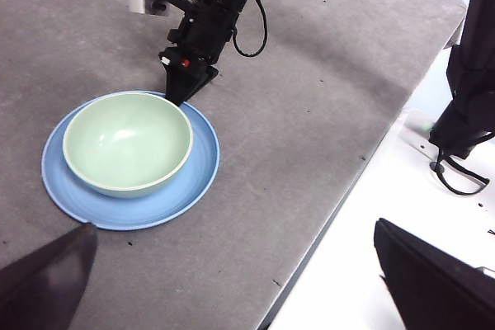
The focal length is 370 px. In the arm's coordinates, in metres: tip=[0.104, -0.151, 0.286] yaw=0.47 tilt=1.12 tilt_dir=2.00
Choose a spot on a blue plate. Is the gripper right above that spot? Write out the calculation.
Blue plate: at (191, 186)
Where the gripper would land: below the picture
Gap right in the picture ≈ -0.035 m
Gap up in the picture ≈ 0.203 m
Picture right, in the arm's axes = (cos(yaw), sin(yaw)) = (cos(0.47), sin(0.47)) = (0.892, 0.453)
Picture up, in the arm's axes = (-sin(yaw), cos(yaw)) = (-0.453, 0.892)
Move = gap right · picture right + gap up · picture up = -0.035 · (0.892, 0.453) + 0.203 · (-0.453, 0.892) = (-0.123, 0.165) m
Target = tip + move = (0.104, -0.151) + (-0.123, 0.165) = (-0.019, 0.014) m
Distance to move = √((-0.123)² + 0.165²) = 0.206 m
Lined up (within 0.02 m)? 0.206 ≥ 0.02, so no
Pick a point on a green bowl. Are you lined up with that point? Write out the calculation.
Green bowl: at (128, 143)
Where the gripper would land: below the picture
Gap right in the picture ≈ -0.121 m
Gap up in the picture ≈ 0.267 m
Picture right, in the arm's axes = (cos(yaw), sin(yaw)) = (cos(0.47), sin(0.47)) = (0.892, 0.453)
Picture up, in the arm's axes = (-sin(yaw), cos(yaw)) = (-0.453, 0.892)
Move = gap right · picture right + gap up · picture up = -0.121 · (0.892, 0.453) + 0.267 · (-0.453, 0.892) = (-0.229, 0.183) m
Target = tip + move = (0.104, -0.151) + (-0.229, 0.183) = (-0.125, 0.032) m
Distance to move = √((-0.229)² + 0.183²) = 0.293 m
Lined up (within 0.02 m)? 0.293 ≥ 0.02, so no
